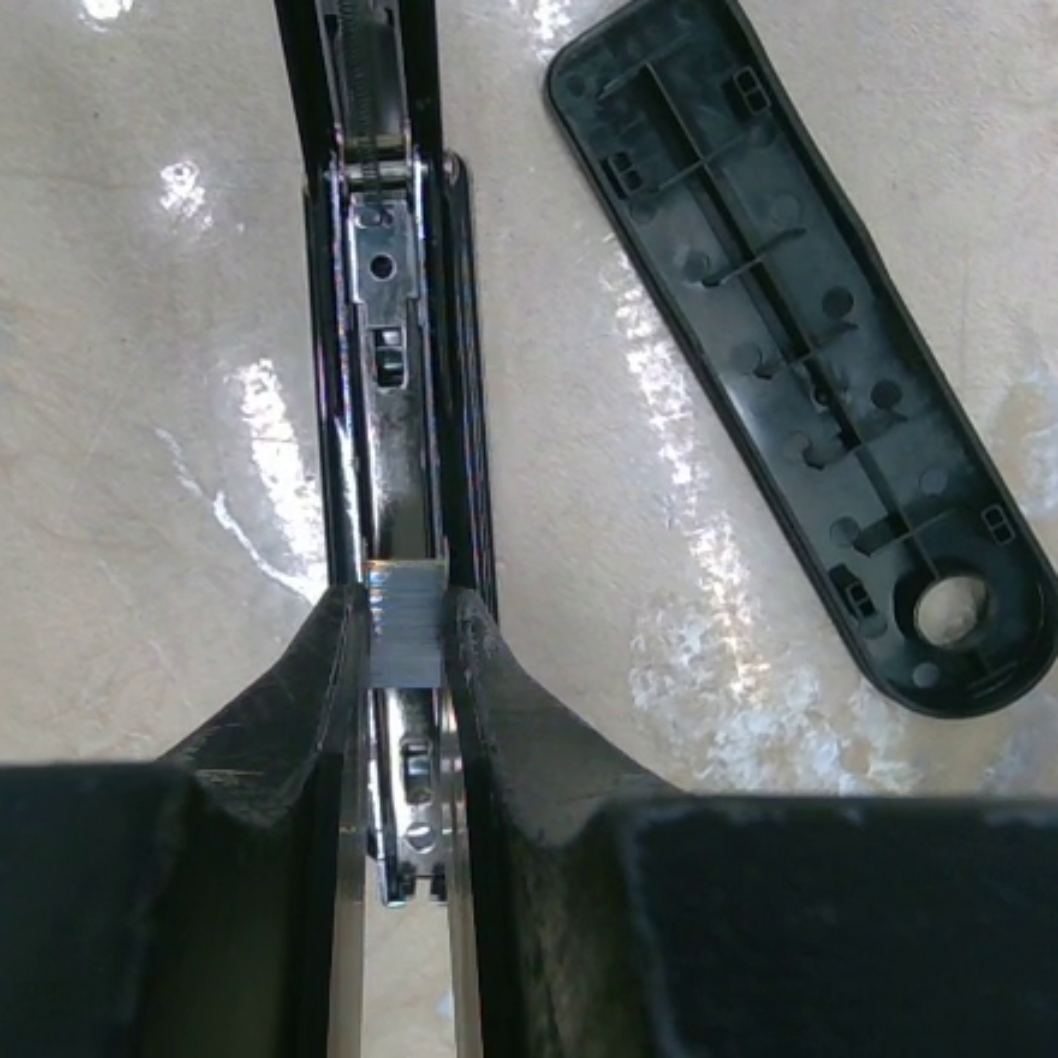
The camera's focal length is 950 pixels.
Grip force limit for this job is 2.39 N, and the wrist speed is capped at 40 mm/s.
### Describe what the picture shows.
Two dark gripper jaws are on either side of a strip of staples in an opened stapler, with a black plastic cover lying to the right on a shiny beige surface.

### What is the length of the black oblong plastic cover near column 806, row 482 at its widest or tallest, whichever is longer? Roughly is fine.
6 inches

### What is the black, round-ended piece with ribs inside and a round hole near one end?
It is an oblong black plastic cover, seen from its ribbed inner side.

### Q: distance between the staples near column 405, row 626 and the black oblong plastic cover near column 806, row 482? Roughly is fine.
4 inches

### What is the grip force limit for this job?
2.39 N

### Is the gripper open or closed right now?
Partly open, with a narrow gap

